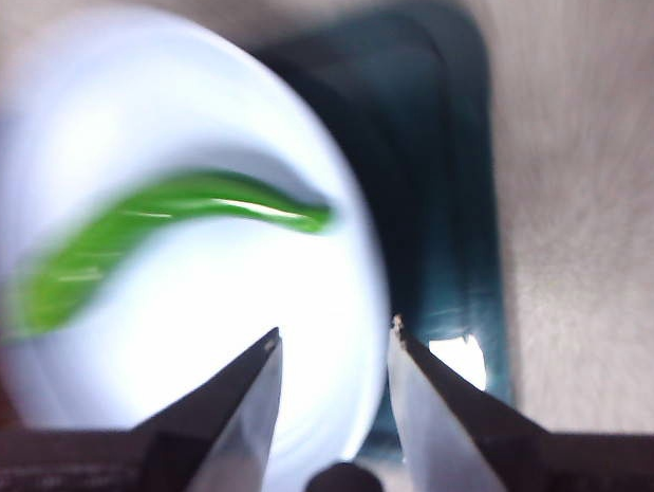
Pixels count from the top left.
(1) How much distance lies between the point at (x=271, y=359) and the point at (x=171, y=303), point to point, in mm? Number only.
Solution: 123
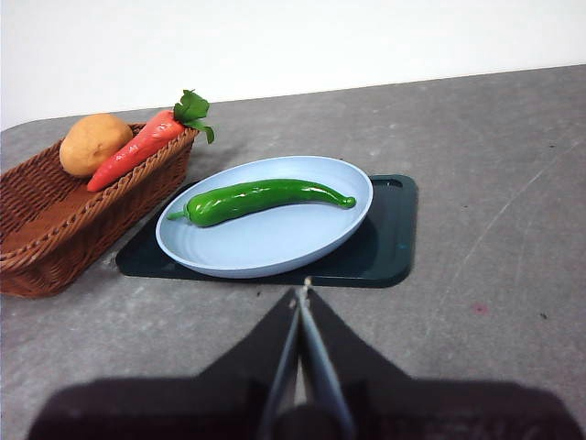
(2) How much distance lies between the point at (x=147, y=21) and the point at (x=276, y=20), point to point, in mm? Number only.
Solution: 233
